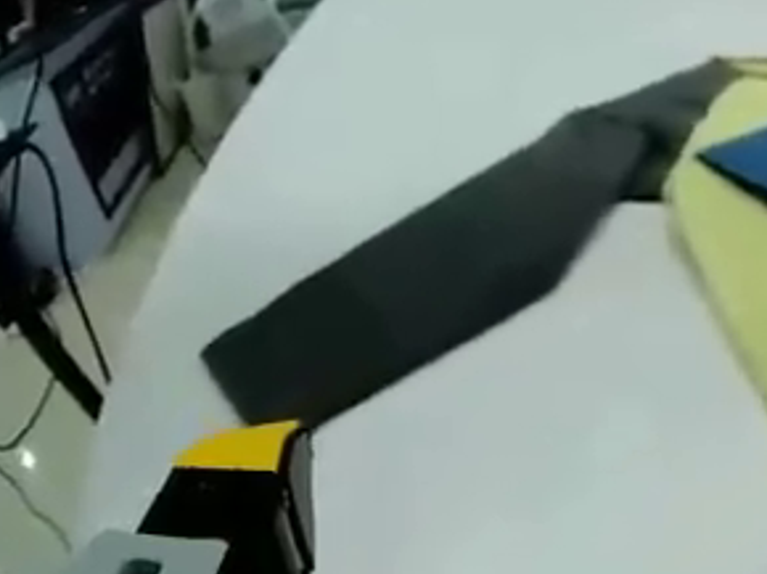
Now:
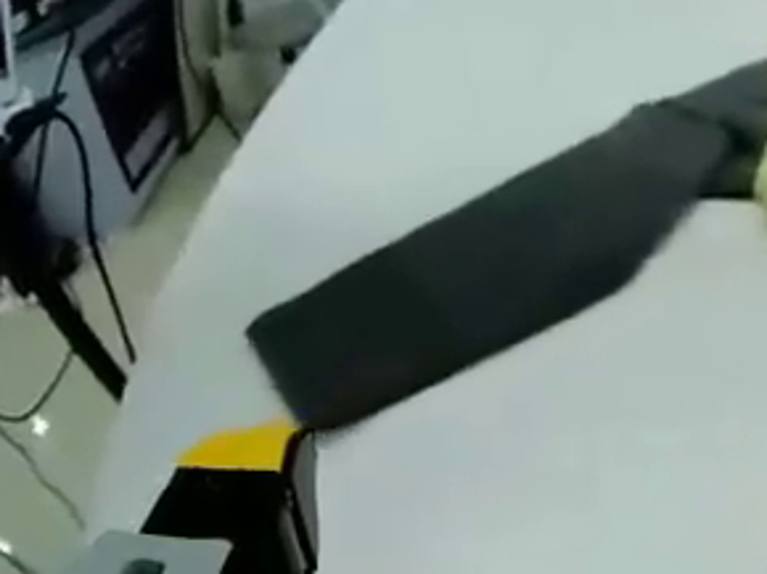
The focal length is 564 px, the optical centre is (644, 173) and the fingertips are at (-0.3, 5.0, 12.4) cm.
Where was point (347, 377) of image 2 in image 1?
[298, 392]
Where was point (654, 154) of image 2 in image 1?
[581, 161]
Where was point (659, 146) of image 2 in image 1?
[586, 153]
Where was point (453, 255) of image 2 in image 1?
[392, 269]
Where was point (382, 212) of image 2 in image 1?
[345, 226]
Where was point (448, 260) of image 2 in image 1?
[387, 274]
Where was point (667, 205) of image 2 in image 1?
[588, 210]
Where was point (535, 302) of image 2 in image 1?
[464, 312]
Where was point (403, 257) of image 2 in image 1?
[348, 273]
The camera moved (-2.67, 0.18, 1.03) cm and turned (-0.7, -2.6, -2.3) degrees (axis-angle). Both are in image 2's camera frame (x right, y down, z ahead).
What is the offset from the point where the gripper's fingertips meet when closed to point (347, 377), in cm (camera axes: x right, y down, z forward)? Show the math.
Same point in image 1: (298, 392)
Lens distortion: too large to triangulate
Depth by eye ~ 20.9 cm
Right of the camera ~ -12.9 cm
Down from the camera ~ 8.9 cm
Offset = (right, down, depth) - fingertips = (-12.9, 8.9, 20.9) - (-0.3, 5.0, 12.4) = (-12.6, 3.9, 8.5) cm
Between the fingers? no
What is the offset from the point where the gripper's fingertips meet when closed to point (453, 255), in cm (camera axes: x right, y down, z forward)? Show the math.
Same point in image 1: (392, 269)
Lens distortion: too large to triangulate
Depth by eye ~ 27.9 cm
Right of the camera ~ -9.9 cm
Down from the camera ~ 4.2 cm
Offset = (right, down, depth) - fingertips = (-9.9, 4.2, 27.9) - (-0.3, 5.0, 12.4) = (-9.6, -0.8, 15.5) cm
Between the fingers? no
